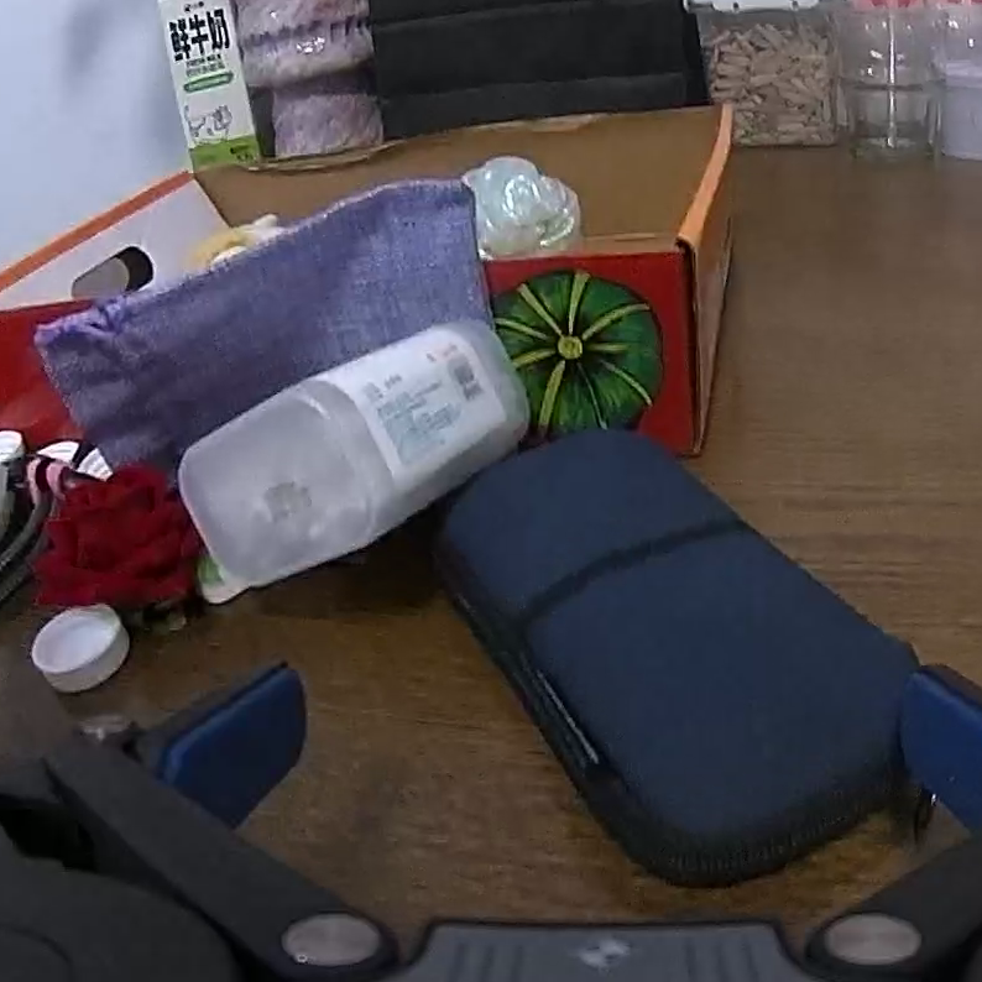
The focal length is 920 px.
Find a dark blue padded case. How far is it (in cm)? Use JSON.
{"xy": [711, 695], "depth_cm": 17.6}
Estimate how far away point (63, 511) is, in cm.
24.8
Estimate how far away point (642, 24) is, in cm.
63.1
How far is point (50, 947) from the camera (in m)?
0.048
